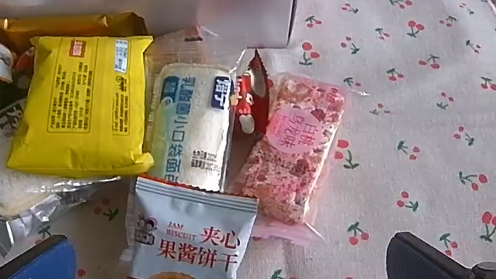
Q: Which way across the photo must the yellow packet at <84, 118> be dragged so that it reaches the white-and-red jam-biscuit packet at <191, 236>? Answer right or left.
A: Right.
Q: Should the white-and-red jam-biscuit packet at <191, 236> go down or up in the frame in order to reach the yellow packet at <84, 118>?
A: Up.
Q: Does the yellow packet at <84, 118> have a width larger than 0.03 metres? True or false?
A: True.
